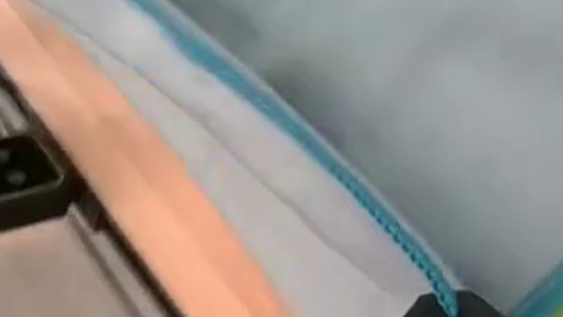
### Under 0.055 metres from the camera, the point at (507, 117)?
No

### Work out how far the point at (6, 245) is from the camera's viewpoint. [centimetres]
Around 278.7 centimetres

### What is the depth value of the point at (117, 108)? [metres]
Around 0.303 metres

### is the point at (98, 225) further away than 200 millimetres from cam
Yes

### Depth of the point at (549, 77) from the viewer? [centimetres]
Around 12.6 centimetres

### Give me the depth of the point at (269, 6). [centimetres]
Around 19.2 centimetres

